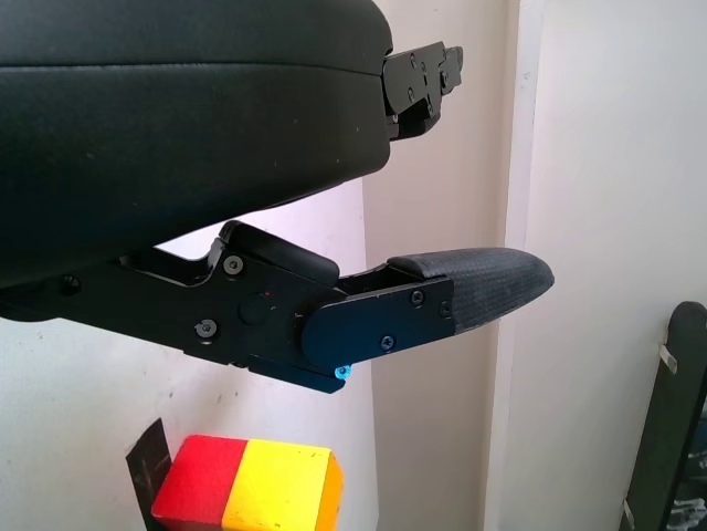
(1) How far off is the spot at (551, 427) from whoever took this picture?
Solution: roughly 109.7 cm
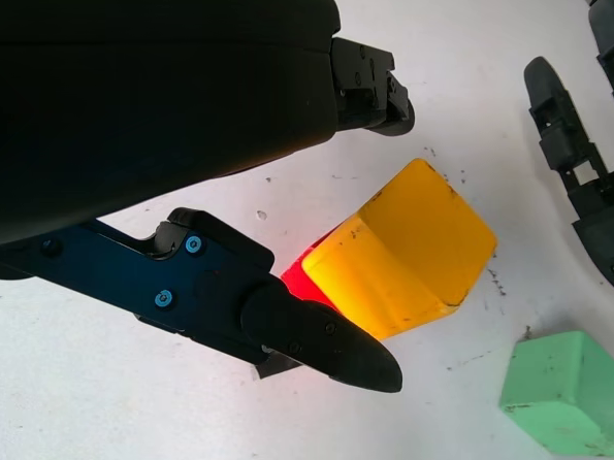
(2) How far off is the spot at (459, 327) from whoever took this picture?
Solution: roughly 25.6 cm
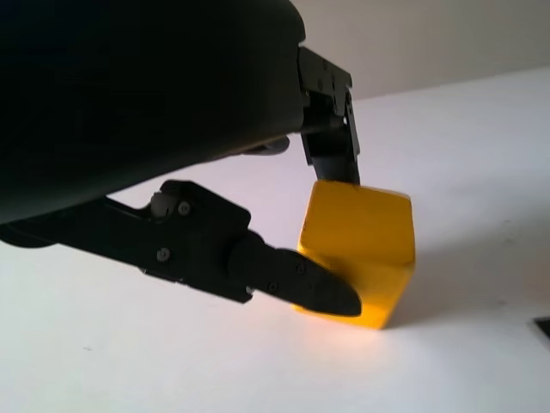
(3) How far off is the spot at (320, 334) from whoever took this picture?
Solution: roughly 17.1 cm
